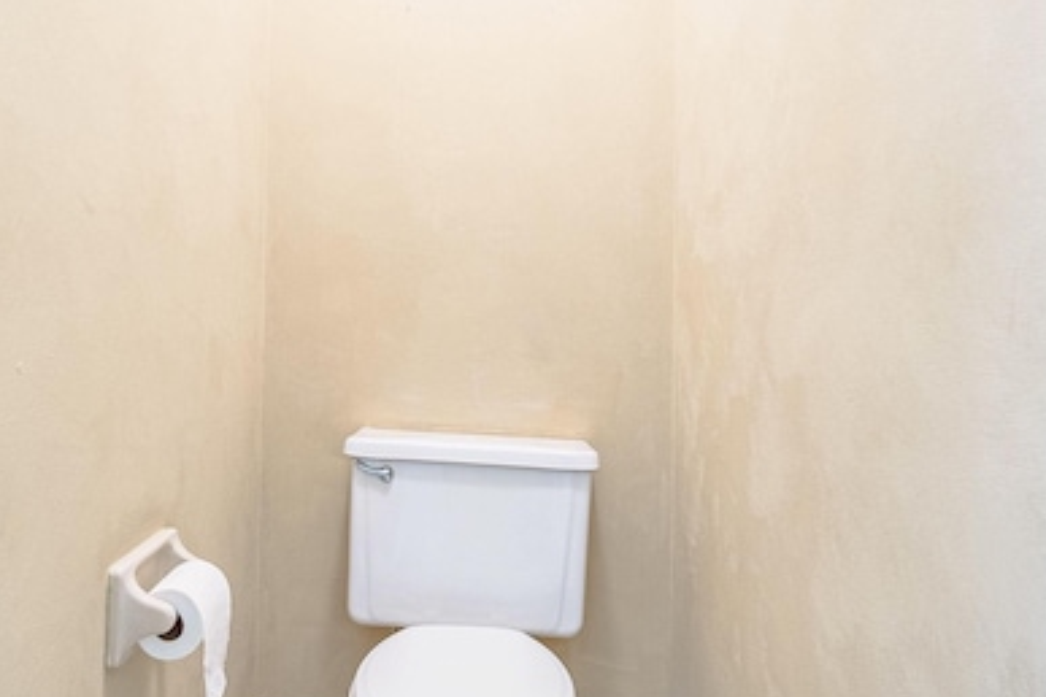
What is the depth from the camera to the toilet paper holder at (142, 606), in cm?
106.2
